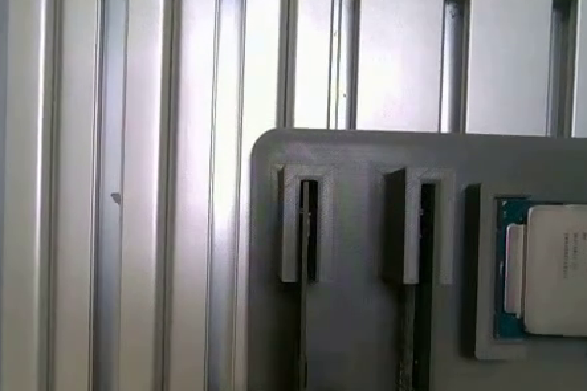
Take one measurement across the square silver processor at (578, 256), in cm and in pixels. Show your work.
Real size ≈ 4.3 cm
Edge pixels: (578, 204), (578, 335)
Size in the image = 335 − 204 = 131 px
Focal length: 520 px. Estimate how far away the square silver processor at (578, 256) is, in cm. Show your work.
Depth = focal length × real size ÷ size in the image = 520 × 4.3 ÷ 131 = 17.1 cm
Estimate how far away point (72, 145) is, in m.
0.181
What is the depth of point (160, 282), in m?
0.184
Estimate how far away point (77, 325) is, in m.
0.182
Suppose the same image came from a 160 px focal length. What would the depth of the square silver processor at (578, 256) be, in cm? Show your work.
Depth = focal length × real size ÷ size in the image = 160 × 4.3 ÷ 131 = 5.3 cm
